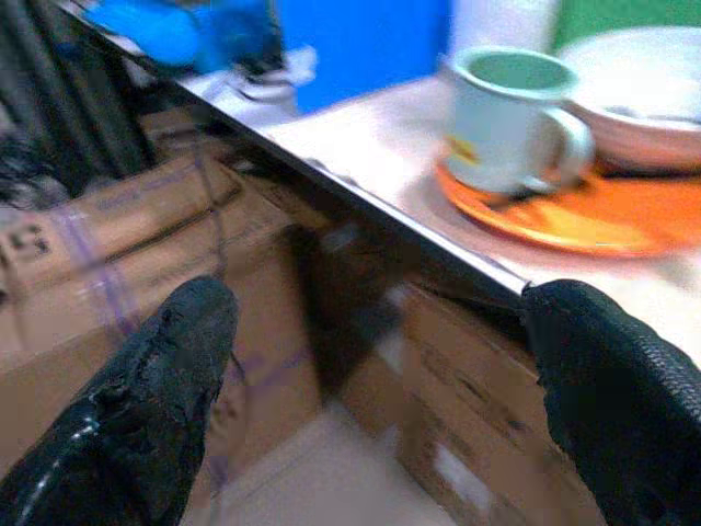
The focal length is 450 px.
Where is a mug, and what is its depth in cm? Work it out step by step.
Position in the image: (505, 143)
Endpoints: (454, 118), (584, 124)
Size in pixels = sqrt((584 - 454)^2 + (124 - 118)^2) = 130 px
Real size: about 8.7 cm
Distance from the camera = focal length * real size / size in pixels = 450 * 8.7 / 130 = 30.1 cm
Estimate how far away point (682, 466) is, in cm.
6.0
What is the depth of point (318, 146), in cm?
42.8
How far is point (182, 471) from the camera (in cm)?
7.0
